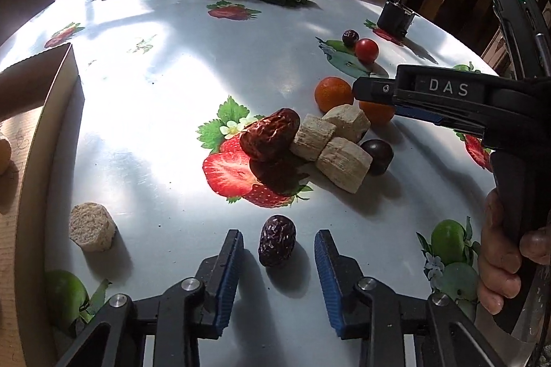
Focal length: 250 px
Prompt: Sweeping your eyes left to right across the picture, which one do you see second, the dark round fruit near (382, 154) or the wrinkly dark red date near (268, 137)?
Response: the dark round fruit

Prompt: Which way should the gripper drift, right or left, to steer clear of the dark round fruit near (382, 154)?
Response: left

